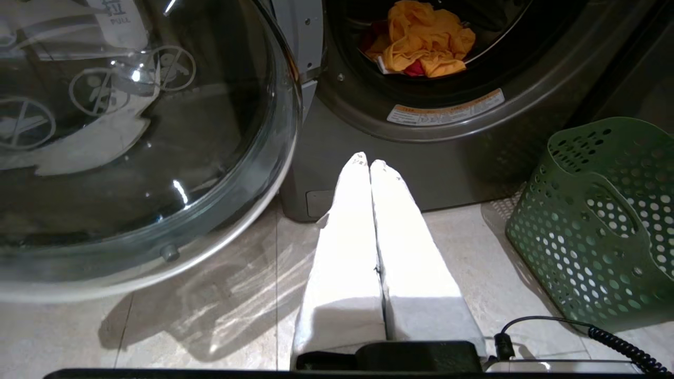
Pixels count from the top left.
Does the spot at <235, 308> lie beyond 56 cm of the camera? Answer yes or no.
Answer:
yes
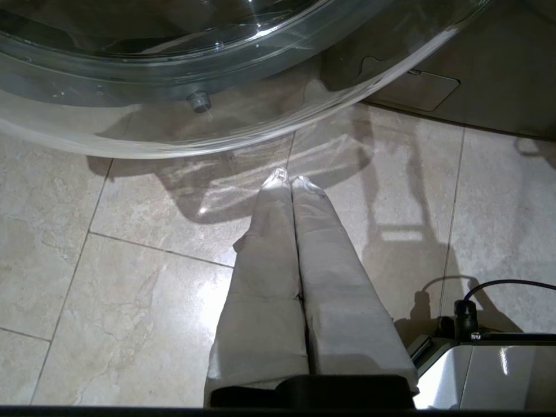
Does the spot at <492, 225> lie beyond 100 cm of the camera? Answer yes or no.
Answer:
no
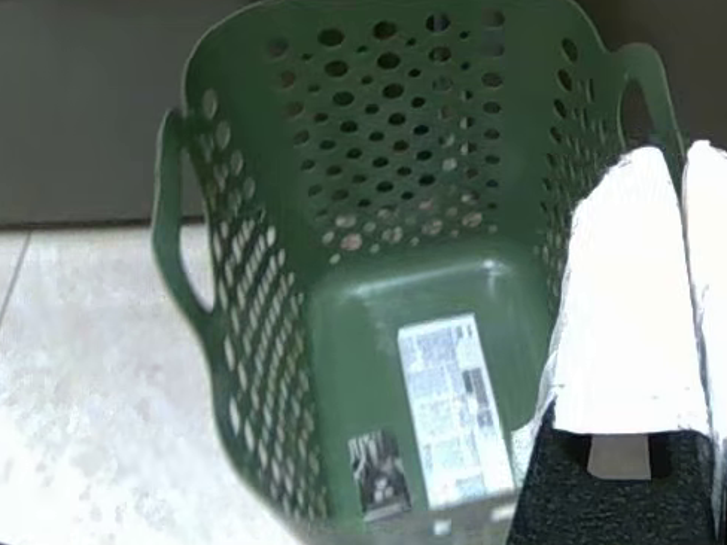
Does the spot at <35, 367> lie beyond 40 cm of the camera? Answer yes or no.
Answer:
yes
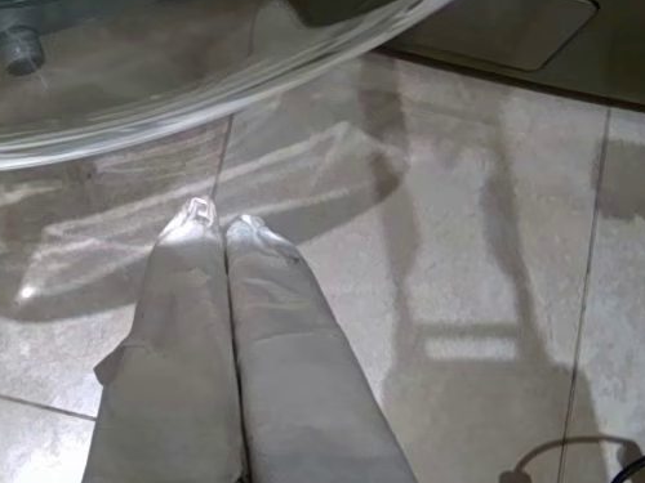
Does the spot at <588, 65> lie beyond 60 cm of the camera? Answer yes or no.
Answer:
yes
